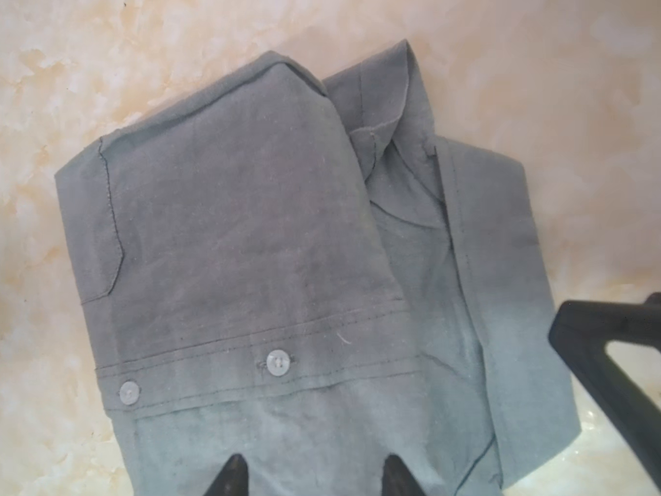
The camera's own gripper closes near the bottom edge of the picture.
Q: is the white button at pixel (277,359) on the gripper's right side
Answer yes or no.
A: no
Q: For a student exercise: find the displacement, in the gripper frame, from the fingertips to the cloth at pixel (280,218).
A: 0.01 m to the left, 0.05 m up, 0.09 m forward
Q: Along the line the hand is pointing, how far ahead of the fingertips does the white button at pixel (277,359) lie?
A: 0.06 m
